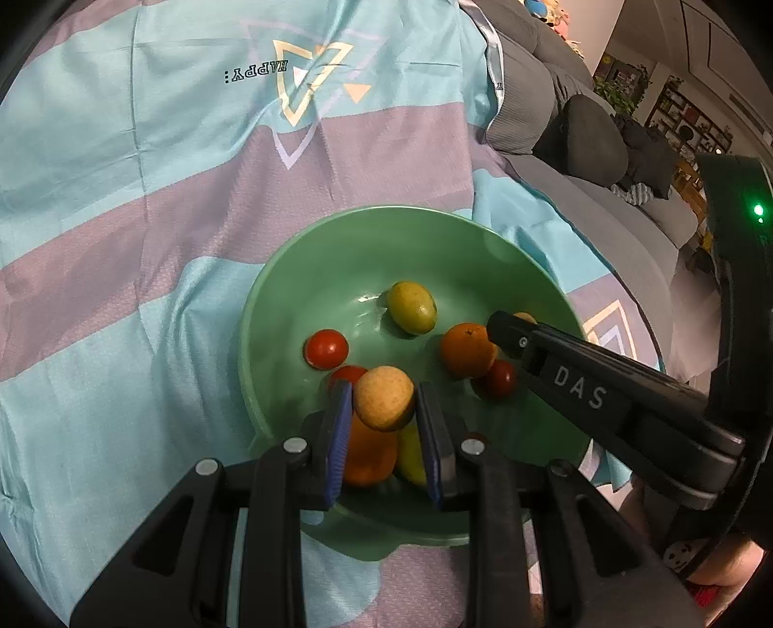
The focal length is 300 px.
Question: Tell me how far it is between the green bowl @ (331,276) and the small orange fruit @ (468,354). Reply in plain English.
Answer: Around 10.8 centimeters.

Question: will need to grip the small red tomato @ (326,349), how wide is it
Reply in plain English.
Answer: Just about 3.0 centimeters.

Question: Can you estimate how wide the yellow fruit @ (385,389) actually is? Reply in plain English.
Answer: About 2.3 centimeters across.

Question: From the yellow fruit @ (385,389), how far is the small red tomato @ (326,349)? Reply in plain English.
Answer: Around 9.0 centimeters, point to point.

